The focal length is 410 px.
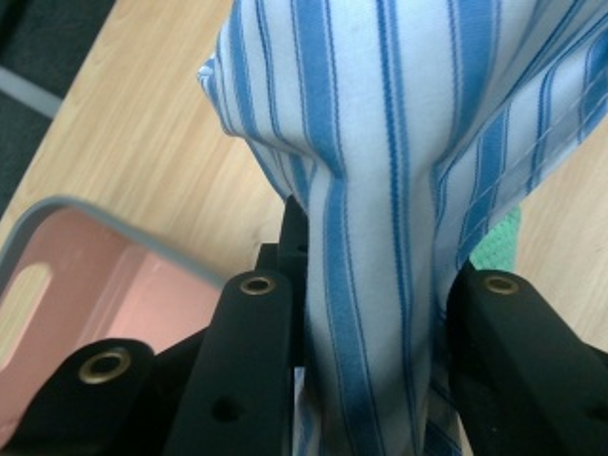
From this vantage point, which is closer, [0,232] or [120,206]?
[120,206]

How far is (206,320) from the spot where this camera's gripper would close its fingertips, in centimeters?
22.8

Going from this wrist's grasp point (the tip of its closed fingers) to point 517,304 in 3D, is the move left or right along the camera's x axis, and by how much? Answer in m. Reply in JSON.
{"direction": "right", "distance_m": 0.021}

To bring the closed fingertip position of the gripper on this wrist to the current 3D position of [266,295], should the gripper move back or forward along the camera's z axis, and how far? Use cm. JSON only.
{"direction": "back", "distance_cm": 3.6}

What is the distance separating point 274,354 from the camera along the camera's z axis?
0.200 ft

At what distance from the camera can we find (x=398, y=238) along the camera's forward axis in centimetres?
6.3

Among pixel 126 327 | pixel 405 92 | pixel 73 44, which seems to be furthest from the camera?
pixel 73 44

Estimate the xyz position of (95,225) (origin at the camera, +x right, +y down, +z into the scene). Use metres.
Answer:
(-0.146, -0.002, 0.298)

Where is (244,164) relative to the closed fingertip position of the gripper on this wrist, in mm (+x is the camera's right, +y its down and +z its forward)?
(-62, -51, 210)

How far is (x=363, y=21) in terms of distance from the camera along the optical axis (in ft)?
0.179

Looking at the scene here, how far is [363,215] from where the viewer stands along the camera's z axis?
63 millimetres

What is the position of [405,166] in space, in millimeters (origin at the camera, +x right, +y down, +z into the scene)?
(15, -9, 59)

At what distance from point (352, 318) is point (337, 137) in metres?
0.029

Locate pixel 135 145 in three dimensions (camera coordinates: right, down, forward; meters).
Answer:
(-0.142, -0.070, 0.357)

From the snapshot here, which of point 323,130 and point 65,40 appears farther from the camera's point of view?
point 65,40

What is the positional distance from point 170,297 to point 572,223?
283 mm

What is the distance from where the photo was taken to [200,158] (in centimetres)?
33.4

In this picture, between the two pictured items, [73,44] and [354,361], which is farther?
[73,44]

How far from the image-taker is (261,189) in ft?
1.024

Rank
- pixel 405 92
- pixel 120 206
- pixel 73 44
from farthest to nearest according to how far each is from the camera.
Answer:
1. pixel 73 44
2. pixel 120 206
3. pixel 405 92

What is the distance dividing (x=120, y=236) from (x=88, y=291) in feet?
0.160

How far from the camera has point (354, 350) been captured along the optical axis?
0.229 ft

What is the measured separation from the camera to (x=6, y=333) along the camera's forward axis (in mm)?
298

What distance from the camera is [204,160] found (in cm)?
33.3

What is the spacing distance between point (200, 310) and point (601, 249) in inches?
10.59

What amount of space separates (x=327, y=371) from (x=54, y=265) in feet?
0.902
